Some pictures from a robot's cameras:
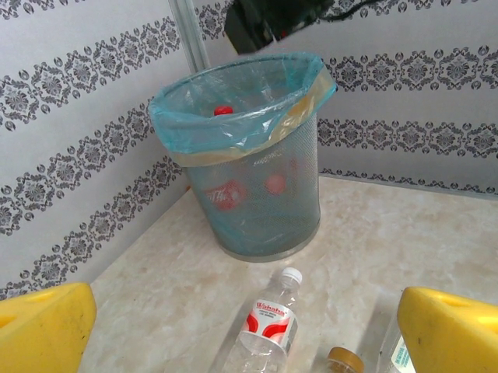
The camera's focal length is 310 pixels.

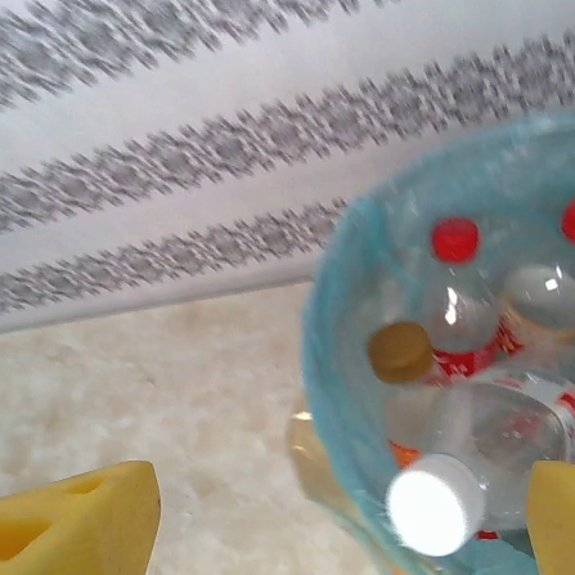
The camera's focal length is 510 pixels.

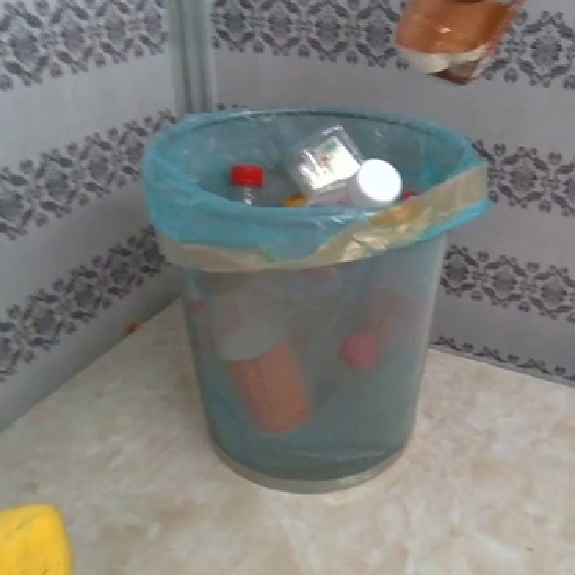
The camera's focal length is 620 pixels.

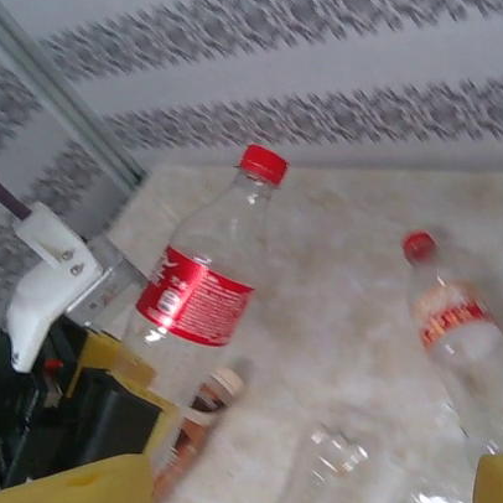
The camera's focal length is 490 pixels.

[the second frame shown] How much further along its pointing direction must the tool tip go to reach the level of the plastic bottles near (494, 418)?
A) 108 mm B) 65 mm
A
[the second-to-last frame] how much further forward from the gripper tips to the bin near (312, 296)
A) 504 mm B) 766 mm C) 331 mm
C
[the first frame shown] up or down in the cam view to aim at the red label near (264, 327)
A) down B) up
A
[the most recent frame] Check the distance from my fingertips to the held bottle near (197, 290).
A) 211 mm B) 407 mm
A
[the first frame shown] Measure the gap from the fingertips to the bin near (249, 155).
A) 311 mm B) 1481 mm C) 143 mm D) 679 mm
A
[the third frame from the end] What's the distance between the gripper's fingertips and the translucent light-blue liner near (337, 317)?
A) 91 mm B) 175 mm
B
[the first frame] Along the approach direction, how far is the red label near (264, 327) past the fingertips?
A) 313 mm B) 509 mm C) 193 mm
C
